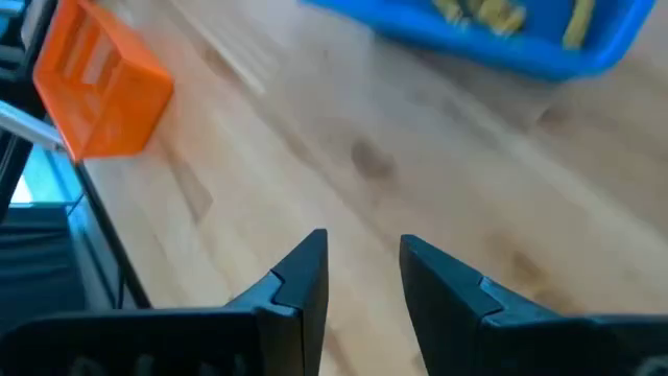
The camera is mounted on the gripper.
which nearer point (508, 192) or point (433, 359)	point (433, 359)
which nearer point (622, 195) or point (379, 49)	point (622, 195)
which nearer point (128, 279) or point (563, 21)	point (563, 21)
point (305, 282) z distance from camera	7.0 cm
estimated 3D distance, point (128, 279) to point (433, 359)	36.3 cm
